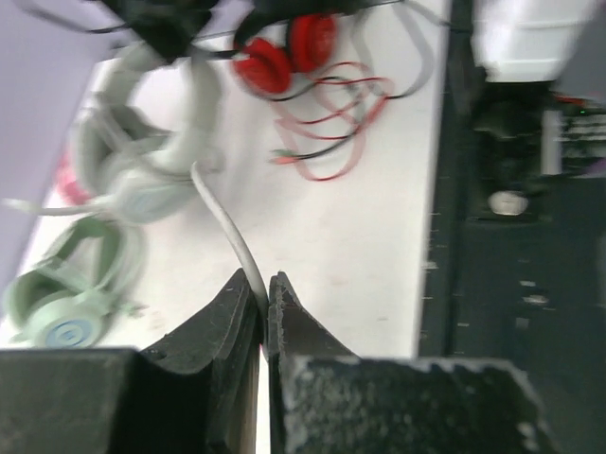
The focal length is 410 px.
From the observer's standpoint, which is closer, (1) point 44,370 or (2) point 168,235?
(1) point 44,370

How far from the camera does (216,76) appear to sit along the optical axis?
41.6 centimetres

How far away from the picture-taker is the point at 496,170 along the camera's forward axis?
0.470 metres

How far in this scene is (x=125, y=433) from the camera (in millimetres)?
35

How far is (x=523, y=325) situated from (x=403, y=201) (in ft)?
0.601

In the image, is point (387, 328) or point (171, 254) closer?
point (387, 328)

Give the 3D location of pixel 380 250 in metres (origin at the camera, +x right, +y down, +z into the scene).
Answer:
(0.091, 0.028, 0.493)

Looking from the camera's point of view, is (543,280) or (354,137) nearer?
(543,280)

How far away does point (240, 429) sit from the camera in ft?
0.288

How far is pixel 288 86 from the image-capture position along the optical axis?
0.607m

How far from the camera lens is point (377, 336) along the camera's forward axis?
45.9 cm

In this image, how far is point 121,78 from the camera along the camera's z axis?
461 mm

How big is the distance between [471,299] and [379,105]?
27.9 cm

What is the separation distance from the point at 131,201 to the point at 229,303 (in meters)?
0.349

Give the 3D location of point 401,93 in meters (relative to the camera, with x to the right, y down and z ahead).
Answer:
(0.131, -0.179, 0.557)

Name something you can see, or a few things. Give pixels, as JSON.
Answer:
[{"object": "headset", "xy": [172, 123]}]

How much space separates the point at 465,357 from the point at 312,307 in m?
0.174

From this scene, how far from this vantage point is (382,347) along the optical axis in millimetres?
453
